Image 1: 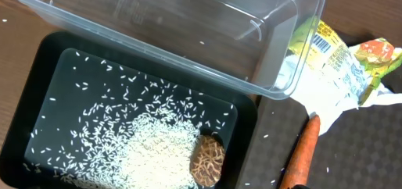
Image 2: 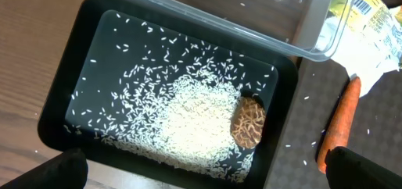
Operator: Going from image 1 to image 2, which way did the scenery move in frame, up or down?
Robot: Up.
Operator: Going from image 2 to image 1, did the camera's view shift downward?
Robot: No.
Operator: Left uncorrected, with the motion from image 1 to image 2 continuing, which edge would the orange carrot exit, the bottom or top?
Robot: Top.
